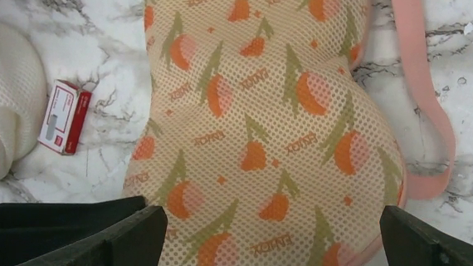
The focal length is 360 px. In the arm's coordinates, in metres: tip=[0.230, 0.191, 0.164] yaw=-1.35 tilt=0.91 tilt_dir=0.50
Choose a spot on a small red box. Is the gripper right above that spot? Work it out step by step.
Small red box: at (68, 104)
Where the gripper would land: (312, 198)
Gap right in the image ≈ -0.273 m
Gap up in the image ≈ 0.083 m
Image right, in the arm's axes = (cos(yaw), sin(yaw)) = (cos(-1.35), sin(-1.35)) = (0.219, -0.976)
Image up, in the arm's axes = (-sin(yaw), cos(yaw)) = (0.976, 0.219)
Move = gap right × image right + gap up × image up = -0.273 × (0.219, -0.976) + 0.083 × (0.976, 0.219) = (0.021, 0.285) m
New position = tip + move = (0.230, 0.191) + (0.021, 0.285) = (0.251, 0.476) m
Length of the move = √(0.021² + 0.285²) = 0.286 m
Lined up (within 0.02 m)? 0.286 ≥ 0.02, so no
